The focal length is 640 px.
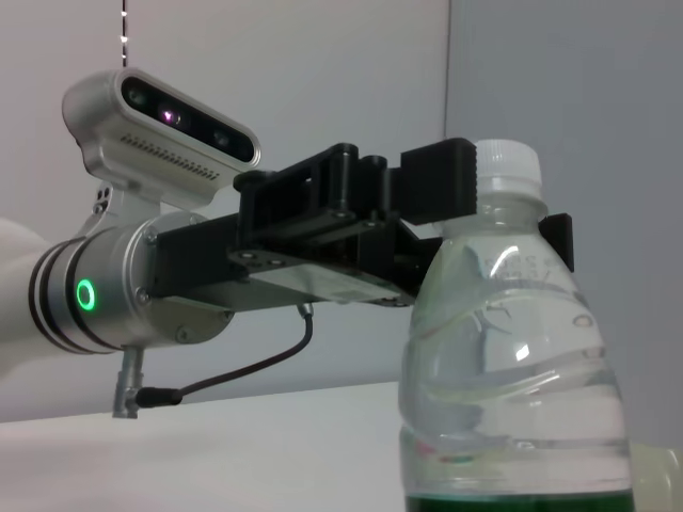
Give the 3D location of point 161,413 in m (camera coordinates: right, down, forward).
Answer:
(-0.195, 0.163, 0.676)

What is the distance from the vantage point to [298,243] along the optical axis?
0.163 metres

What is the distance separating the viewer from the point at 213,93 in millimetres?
684

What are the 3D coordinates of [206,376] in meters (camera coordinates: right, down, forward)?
(-0.161, 0.134, 0.730)

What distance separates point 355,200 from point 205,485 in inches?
17.39

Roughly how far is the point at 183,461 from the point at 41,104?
0.358m

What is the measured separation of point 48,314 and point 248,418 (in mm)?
442

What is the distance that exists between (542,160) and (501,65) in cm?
12.6

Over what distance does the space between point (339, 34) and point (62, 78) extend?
295mm

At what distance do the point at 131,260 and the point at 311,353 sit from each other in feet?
1.855

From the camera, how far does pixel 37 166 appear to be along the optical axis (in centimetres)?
62.7

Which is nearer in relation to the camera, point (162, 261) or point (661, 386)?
point (162, 261)

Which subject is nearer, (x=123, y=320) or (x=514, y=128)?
(x=123, y=320)

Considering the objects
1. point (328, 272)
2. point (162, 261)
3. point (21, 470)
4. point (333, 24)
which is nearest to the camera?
point (328, 272)

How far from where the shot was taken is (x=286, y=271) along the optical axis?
0.178m

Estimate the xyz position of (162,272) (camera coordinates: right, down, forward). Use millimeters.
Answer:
(-64, 5, 221)

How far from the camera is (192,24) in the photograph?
665 millimetres

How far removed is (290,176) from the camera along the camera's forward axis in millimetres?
152

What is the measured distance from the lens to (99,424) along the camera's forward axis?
640mm

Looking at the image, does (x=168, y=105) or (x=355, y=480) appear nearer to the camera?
(x=168, y=105)

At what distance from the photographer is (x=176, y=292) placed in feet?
0.714

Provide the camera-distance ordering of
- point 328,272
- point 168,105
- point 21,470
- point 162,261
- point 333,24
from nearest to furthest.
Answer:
point 328,272, point 162,261, point 168,105, point 21,470, point 333,24

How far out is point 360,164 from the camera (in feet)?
0.474
